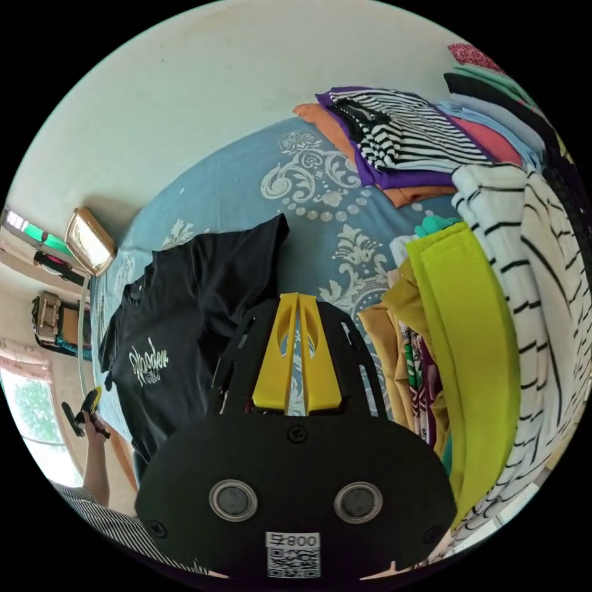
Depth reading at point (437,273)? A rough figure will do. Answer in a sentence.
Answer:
Point (437,273) appears at a camera distance of 99 millimetres.
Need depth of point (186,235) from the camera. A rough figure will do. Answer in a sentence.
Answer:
The distance from the camera to point (186,235) comes out to 381 millimetres.
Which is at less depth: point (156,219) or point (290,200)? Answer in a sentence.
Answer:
Out of point (156,219) and point (290,200), closest to the camera is point (290,200).
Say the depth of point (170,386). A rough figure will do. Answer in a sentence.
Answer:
Point (170,386) is at a depth of 305 millimetres.
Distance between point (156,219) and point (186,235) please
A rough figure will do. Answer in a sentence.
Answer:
The Euclidean distance from point (156,219) to point (186,235) measures 266 millimetres.
